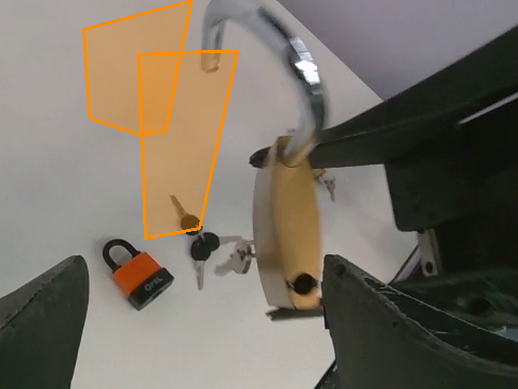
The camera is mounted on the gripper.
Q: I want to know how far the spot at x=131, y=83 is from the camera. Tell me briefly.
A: Its depth is about 57.9cm.
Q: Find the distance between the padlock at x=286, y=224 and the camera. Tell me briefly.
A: I'd estimate 18.0cm.
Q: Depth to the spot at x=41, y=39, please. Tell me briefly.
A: Maybe 55.2cm.
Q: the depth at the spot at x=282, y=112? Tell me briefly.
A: 68.3cm or so.
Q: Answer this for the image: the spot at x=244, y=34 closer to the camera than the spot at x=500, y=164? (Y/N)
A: N
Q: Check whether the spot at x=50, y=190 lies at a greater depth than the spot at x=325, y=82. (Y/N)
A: N
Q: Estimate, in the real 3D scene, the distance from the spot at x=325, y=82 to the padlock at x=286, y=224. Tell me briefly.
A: Roughly 63.3cm in a straight line.
